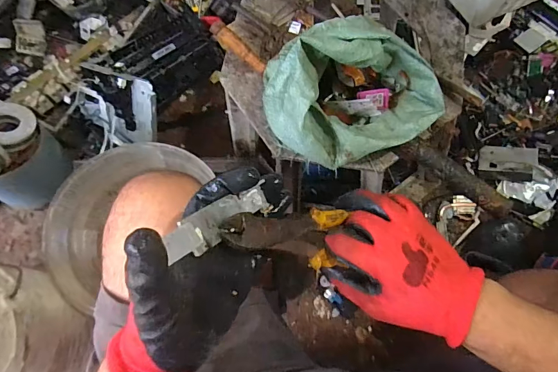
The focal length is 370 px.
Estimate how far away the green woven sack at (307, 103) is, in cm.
50.3
